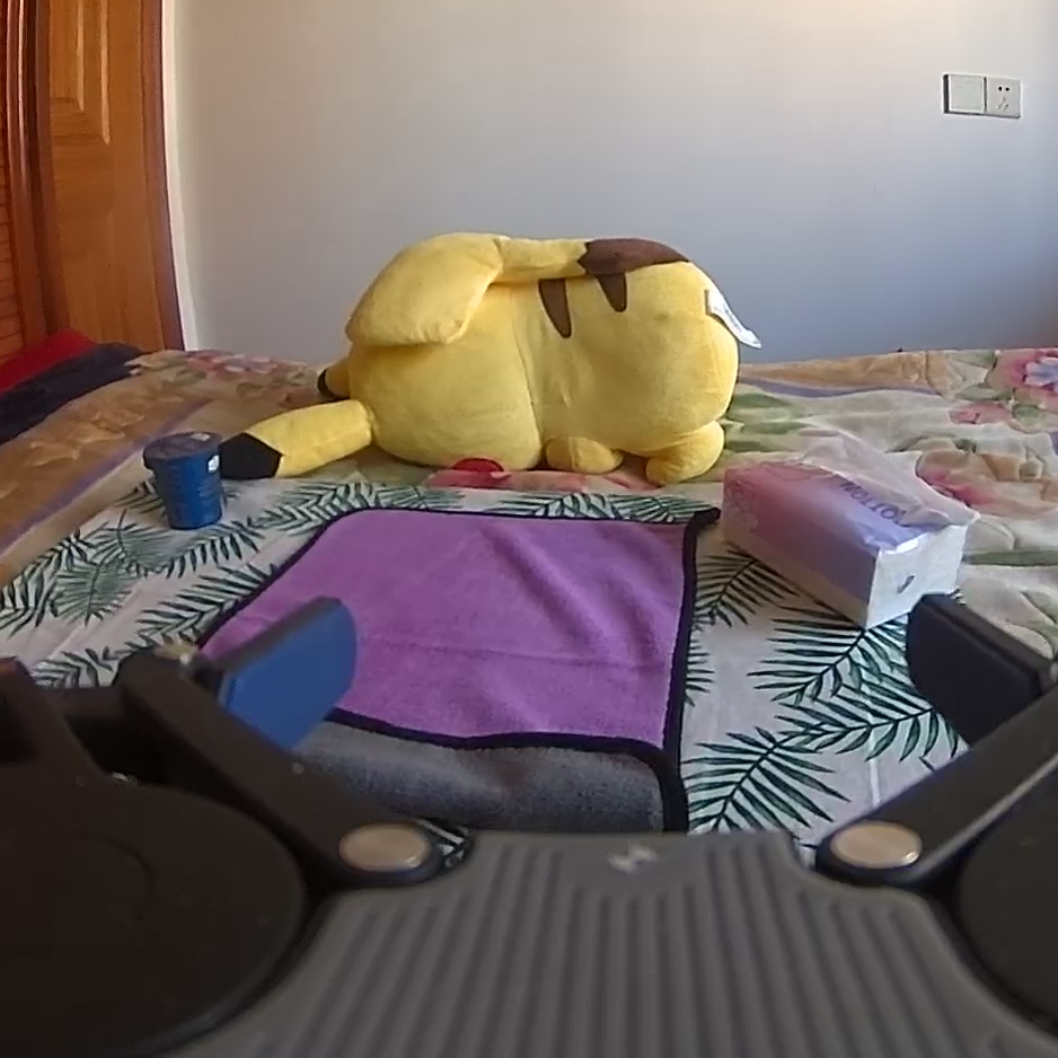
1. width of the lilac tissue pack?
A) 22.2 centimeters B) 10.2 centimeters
B)
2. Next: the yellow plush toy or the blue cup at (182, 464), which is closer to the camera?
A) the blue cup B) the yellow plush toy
A)
